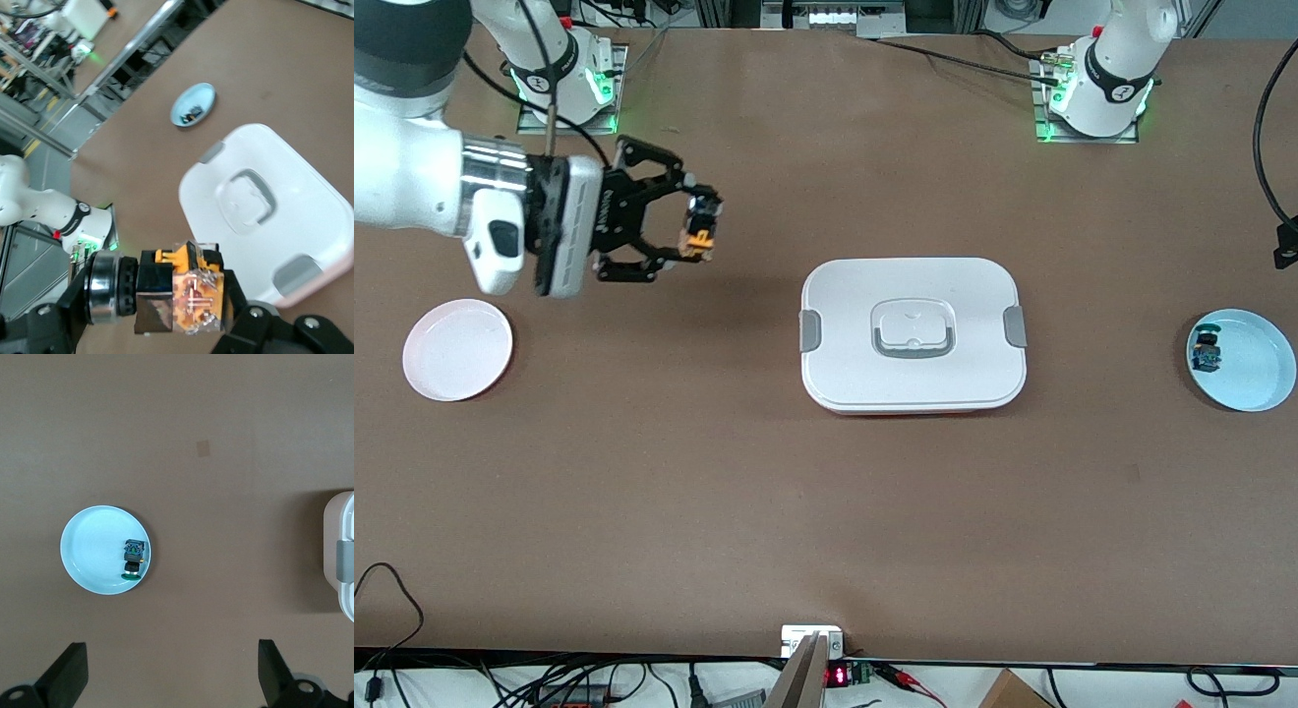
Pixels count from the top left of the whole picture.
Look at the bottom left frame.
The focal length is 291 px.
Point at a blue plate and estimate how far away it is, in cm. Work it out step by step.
Pixel: (89, 548)
Edge pixels: (60, 550), (150, 550)
Size in the image = 150 − 60 = 90 px
Physical size ≈ 18.3 cm
Distance = focal length × physical size ÷ size in the image = 291 × 18.3 ÷ 90 = 59.2 cm
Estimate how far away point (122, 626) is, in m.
0.63
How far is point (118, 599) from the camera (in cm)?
61.8
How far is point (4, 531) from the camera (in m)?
0.60
